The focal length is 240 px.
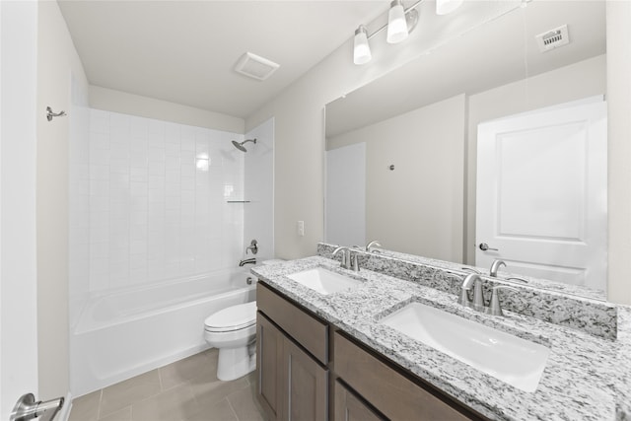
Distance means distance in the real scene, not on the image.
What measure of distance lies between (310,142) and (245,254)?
1.83m

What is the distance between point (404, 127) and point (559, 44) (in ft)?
1.98

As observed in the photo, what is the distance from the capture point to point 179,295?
8.65ft

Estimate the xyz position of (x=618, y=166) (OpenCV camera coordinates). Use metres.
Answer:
(0.92, -0.13, 0.73)

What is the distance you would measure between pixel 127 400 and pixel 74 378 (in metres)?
0.40

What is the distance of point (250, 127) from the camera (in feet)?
9.79

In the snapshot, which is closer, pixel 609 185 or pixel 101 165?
pixel 609 185

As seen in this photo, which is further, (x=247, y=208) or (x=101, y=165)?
(x=247, y=208)

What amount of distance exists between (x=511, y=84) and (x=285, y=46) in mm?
1396

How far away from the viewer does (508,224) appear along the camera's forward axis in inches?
37.2

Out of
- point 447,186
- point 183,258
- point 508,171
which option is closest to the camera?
point 508,171

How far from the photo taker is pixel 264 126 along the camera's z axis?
2639 mm

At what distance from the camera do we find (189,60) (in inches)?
73.4

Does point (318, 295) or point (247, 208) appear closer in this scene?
point (318, 295)

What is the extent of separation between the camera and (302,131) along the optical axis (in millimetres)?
2047

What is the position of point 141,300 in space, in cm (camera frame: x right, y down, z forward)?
(-174, 90, 241)

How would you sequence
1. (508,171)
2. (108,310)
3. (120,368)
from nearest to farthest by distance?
(508,171) → (120,368) → (108,310)

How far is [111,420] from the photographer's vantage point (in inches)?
57.0

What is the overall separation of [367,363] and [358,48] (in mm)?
1577

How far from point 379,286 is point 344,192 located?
2.40 ft

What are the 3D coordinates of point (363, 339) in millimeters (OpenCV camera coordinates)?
(145, 392, 731)

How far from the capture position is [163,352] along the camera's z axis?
1.96 m

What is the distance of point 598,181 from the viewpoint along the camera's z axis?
763 mm
